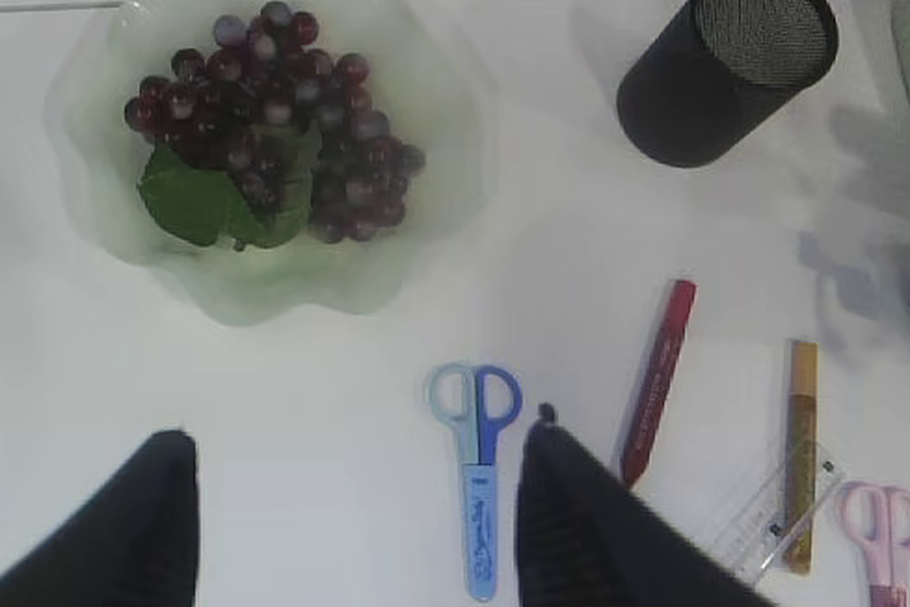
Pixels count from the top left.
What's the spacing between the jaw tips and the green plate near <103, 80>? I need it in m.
0.411
